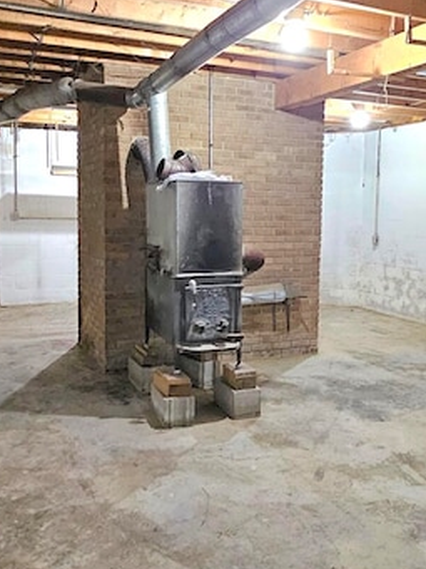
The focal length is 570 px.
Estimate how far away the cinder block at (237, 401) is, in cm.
368.1
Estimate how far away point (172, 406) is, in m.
3.523
